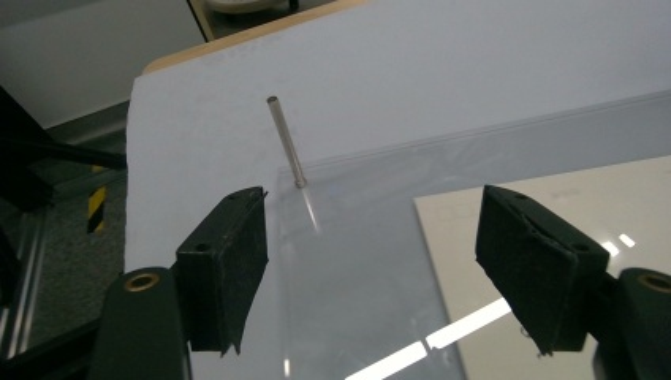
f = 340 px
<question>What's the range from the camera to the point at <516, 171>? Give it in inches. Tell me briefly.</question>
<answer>Looking through the camera, the point at <516, 171> is about 8.4 in away.</answer>
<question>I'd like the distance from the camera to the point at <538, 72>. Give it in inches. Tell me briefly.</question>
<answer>The point at <538, 72> lies at roughly 10.6 in from the camera.</answer>
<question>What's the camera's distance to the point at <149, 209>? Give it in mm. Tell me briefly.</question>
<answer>From the lens, the point at <149, 209> is about 238 mm away.</answer>
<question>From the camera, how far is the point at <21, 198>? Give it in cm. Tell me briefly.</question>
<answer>Seen from the camera, the point at <21, 198> lies at a depth of 109.0 cm.</answer>
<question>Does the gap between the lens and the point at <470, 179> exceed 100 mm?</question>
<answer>yes</answer>
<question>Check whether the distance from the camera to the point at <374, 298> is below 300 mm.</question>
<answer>yes</answer>
